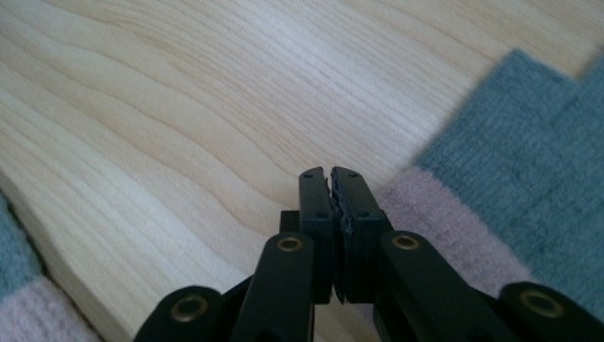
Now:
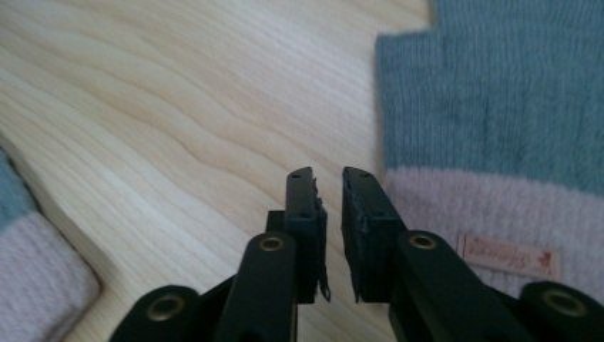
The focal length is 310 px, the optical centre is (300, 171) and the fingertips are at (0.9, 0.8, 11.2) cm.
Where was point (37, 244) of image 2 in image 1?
[45, 323]
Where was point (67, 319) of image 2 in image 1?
out of view
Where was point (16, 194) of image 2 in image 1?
[18, 253]
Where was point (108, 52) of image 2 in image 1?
[130, 78]
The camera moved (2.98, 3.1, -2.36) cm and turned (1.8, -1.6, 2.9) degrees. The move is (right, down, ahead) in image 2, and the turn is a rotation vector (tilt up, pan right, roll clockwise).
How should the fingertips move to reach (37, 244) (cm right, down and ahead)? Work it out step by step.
Match in image 1: (45, 323)
Lens distortion: small
Without the rotation = (45, 323) rotated by (-1.8, 1.6, -2.9) degrees = (63, 344)
Disparity in y = 344 - 244 = 100 px
Pixels from centre = 344 - 171 = 173 px
Depth = (focal length * move down - pixels from centre * move ahead) / disparity = (310 * 3.1 - 173 * (-2.36)) / 100 = (961 - (-408.28)) / 100 = 1369.28 / 100 = 13.7 cm
Right of the camera = (x - centre x) * depth / focal length = (37 - 300) * 13.7 / 310 = -11.6 cm
Down from the camera = (y - centre y) * depth / focal length = (244 - 171) * 13.7 / 310 = 3.2 cm
Offset = (right, down, depth) - fingertips = (-11.6, 3.2, 13.7) - (0.9, 0.8, 11.2) = (-12.5, 2.4, 2.5) cm
Between the fingers? no
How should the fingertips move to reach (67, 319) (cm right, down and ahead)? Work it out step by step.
Match in image 1: out of view, so can't triangulate
Depth by eye: about 13.6 cm
Right of the camera = (x - centre x) * depth / focal length = (67 - 300) * 13.6 / 310 = -10.2 cm
Down from the camera = (y - centre y) * depth / focal length = (319 - 171) * 13.6 / 310 = 6.5 cm
Offset = (right, down, depth) - fingertips = (-10.2, 6.5, 13.6) - (0.9, 0.8, 11.2) = (-11.1, 5.7, 2.4) cm
Between the fingers? no
